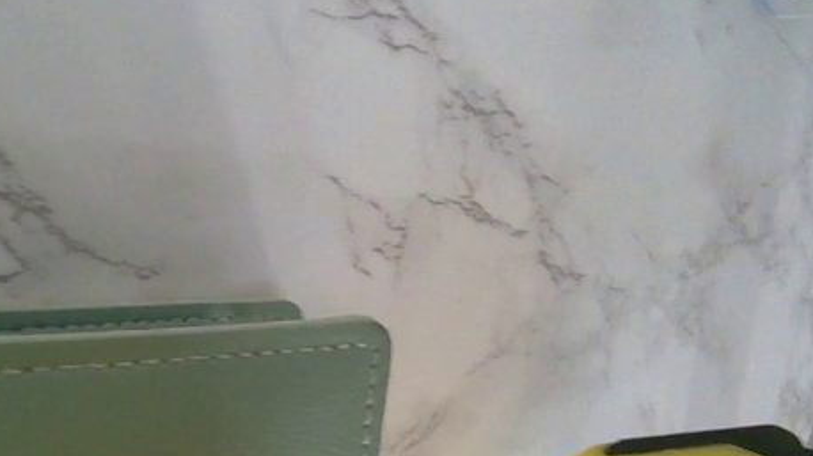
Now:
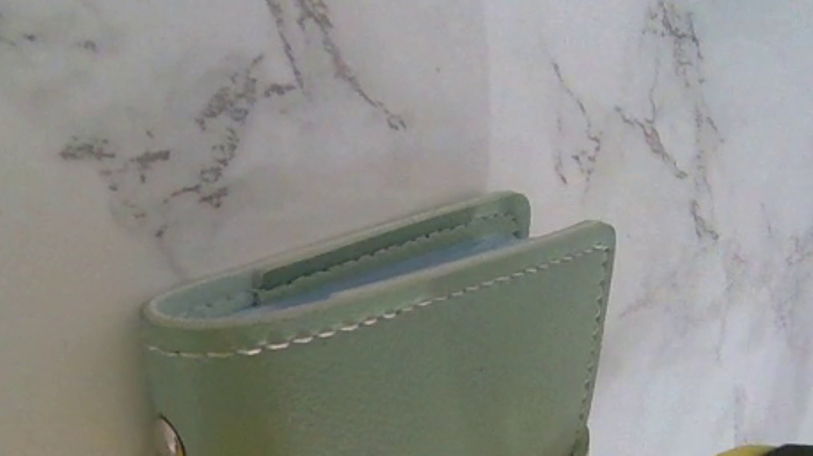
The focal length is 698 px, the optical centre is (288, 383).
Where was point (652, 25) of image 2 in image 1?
[450, 114]
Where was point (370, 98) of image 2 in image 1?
[111, 260]
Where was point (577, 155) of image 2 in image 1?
[379, 247]
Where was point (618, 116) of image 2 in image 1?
[424, 201]
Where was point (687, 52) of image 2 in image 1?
[501, 125]
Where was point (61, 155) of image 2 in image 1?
out of view
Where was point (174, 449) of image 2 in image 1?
moved
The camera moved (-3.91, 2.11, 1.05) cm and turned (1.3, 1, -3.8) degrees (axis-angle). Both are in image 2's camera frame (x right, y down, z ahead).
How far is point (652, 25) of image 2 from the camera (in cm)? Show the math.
Same point in image 1: (450, 114)
Lens distortion: small
Corrected for the turn = (450, 114) rotated by (-1.3, -1, 3.8) degrees = (453, 144)
Shift in x = 453 - 652 = -199 px
Pixels from centre = 453 - 288 = 165 px
Depth = (focal length * move right - pixels from centre * move ahead) / shift = (698 * (-3.91) - 165 * 1.05) / (-199) = (-2729.18 - 173.25) / (-199) = -2902.43 / (-199) = 14.6 cm
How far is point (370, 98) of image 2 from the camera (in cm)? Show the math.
Same point in image 1: (111, 260)
Lens distortion: small
Corrected for the turn = (111, 260) rotated by (-1.3, -1, 3.8) degrees = (107, 264)
Shift in x = 107 - 370 = -263 px
Pixels from centre = 107 - 288 = -181 px
Depth = (focal length * move right - pixels from centre * move ahead) / shift = (698 * (-3.91) - (-181) * 1.05) / (-263) = (-2729.18 - (-190.05)) / (-263) = -2539.13 / (-263) = 9.7 cm
